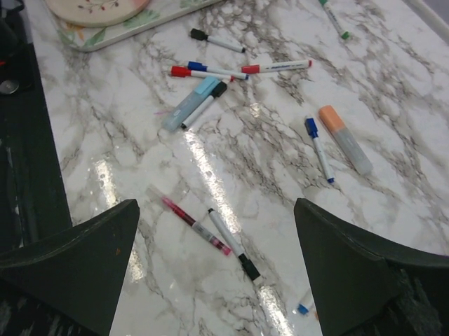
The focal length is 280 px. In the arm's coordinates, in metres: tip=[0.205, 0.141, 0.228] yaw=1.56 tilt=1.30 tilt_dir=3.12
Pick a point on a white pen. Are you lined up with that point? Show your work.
White pen: pixel (312, 131)
Going straight down, the gripper lands at: (215, 257)
Offset right in the image ≈ 0.145 m
Offset up in the image ≈ 0.179 m
Image right, in the arm's axes = (cos(yaw), sin(yaw)) = (cos(1.56), sin(1.56)) = (0.011, 1.000)
Image up, in the arm's axes = (-sin(yaw), cos(yaw)) = (-1.000, 0.011)
Move = offset right × image right + offset up × image up = 0.145 × (0.011, 1.000) + 0.179 × (-1.000, 0.011) = (-0.177, 0.147) m
Target = tip + move = (0.205, 0.141) + (-0.177, 0.147) = (0.028, 0.288) m
Length of the move = √((-0.177)² + 0.147²) = 0.230 m
Lined up (within 0.02 m)? 0.230 ≥ 0.02, so no
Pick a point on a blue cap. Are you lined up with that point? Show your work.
Blue cap: pixel (192, 66)
Going straight down, the gripper lands at: (215, 257)
Offset right in the image ≈ -0.039 m
Offset up in the image ≈ 0.306 m
Image right, in the arm's axes = (cos(yaw), sin(yaw)) = (cos(1.56), sin(1.56)) = (0.011, 1.000)
Image up, in the arm's axes = (-sin(yaw), cos(yaw)) = (-1.000, 0.011)
Move = offset right × image right + offset up × image up = -0.039 × (0.011, 1.000) + 0.306 × (-1.000, 0.011) = (-0.306, -0.036) m
Target = tip + move = (0.205, 0.141) + (-0.306, -0.036) = (-0.101, 0.105) m
Length of the move = √((-0.306)² + (-0.036)²) = 0.308 m
Lined up (within 0.02 m)? 0.308 ≥ 0.02, so no
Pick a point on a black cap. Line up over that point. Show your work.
Black cap: pixel (197, 34)
Going straight down, the gripper lands at: (215, 257)
Offset right in the image ≈ -0.034 m
Offset up in the image ≈ 0.382 m
Image right, in the arm's axes = (cos(yaw), sin(yaw)) = (cos(1.56), sin(1.56)) = (0.011, 1.000)
Image up, in the arm's axes = (-sin(yaw), cos(yaw)) = (-1.000, 0.011)
Move = offset right × image right + offset up × image up = -0.034 × (0.011, 1.000) + 0.382 × (-1.000, 0.011) = (-0.382, -0.030) m
Target = tip + move = (0.205, 0.141) + (-0.382, -0.030) = (-0.177, 0.111) m
Length of the move = √((-0.382)² + (-0.030)²) = 0.383 m
Lined up to begin with (within 0.02 m)? 0.383 ≥ 0.02, so no
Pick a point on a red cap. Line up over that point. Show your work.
Red cap: pixel (179, 71)
Going straight down, the gripper lands at: (215, 257)
Offset right in the image ≈ -0.060 m
Offset up in the image ≈ 0.294 m
Image right, in the arm's axes = (cos(yaw), sin(yaw)) = (cos(1.56), sin(1.56)) = (0.011, 1.000)
Image up, in the arm's axes = (-sin(yaw), cos(yaw)) = (-1.000, 0.011)
Move = offset right × image right + offset up × image up = -0.060 × (0.011, 1.000) + 0.294 × (-1.000, 0.011) = (-0.295, -0.057) m
Target = tip + move = (0.205, 0.141) + (-0.295, -0.057) = (-0.090, 0.084) m
Length of the move = √((-0.295)² + (-0.057)²) = 0.300 m
Lined up to begin with (within 0.02 m)? 0.300 ≥ 0.02, so no
